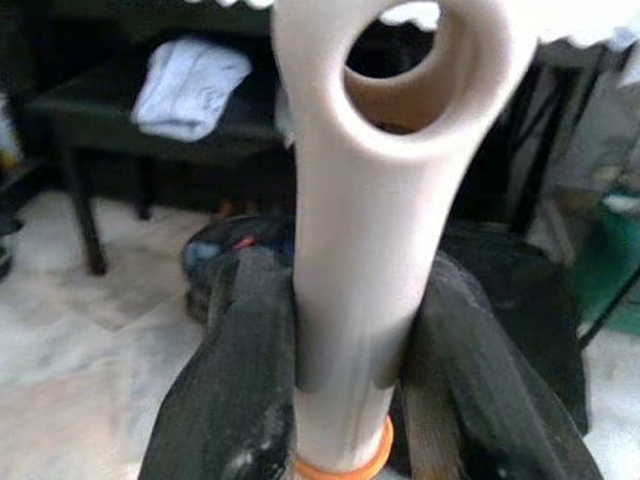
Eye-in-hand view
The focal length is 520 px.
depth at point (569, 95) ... 95 centimetres
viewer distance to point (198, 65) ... 94 centimetres
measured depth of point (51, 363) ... 101 centimetres
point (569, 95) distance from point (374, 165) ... 103 centimetres
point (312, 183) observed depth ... 7 centimetres
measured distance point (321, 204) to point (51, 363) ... 110 centimetres
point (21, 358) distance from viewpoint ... 101 centimetres
